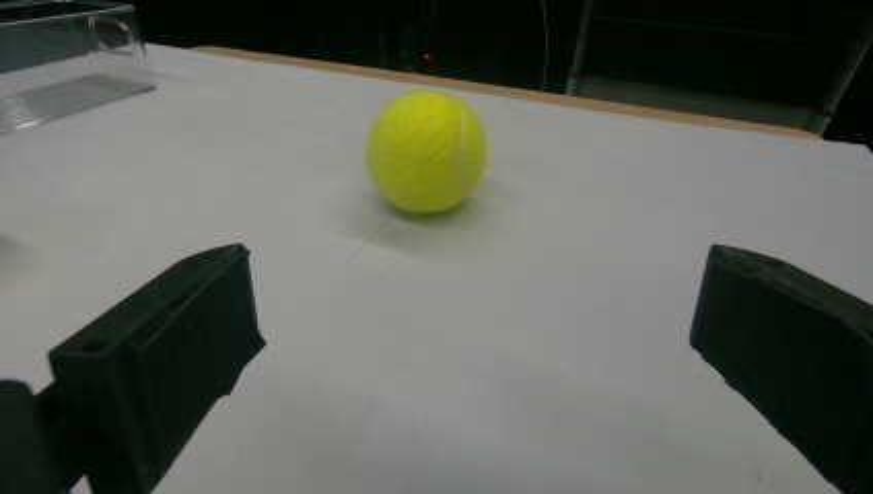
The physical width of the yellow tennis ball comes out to 2.5 inches.
